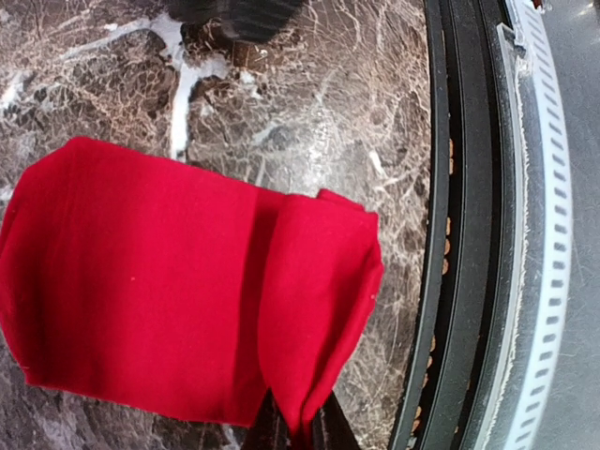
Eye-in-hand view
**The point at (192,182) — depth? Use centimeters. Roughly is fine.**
About 9 cm.

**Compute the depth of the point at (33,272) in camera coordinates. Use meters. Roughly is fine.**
I'd say 0.08 m.

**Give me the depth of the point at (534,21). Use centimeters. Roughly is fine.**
The camera is 17 cm from the point at (534,21).

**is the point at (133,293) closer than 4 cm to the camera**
no

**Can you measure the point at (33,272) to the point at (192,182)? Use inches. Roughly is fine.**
Looks like 2 in.

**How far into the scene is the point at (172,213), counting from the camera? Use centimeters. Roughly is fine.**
Depth: 9 cm.

